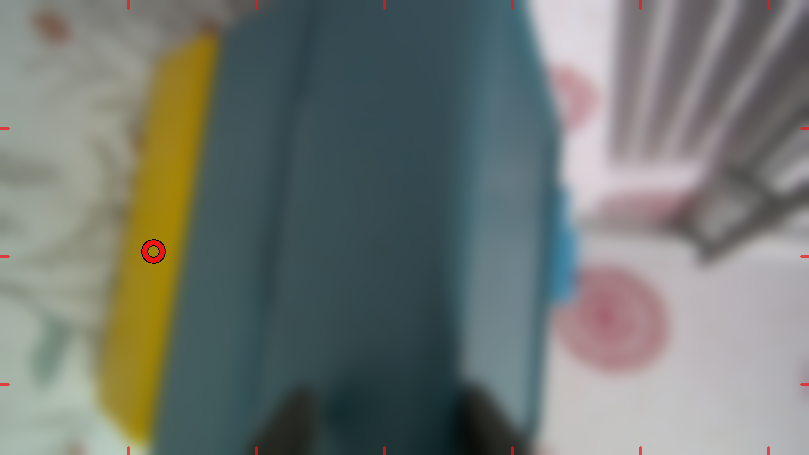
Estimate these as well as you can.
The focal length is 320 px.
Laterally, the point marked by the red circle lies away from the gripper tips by 125 mm to the left.
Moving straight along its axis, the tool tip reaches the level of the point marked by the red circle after 81 mm.
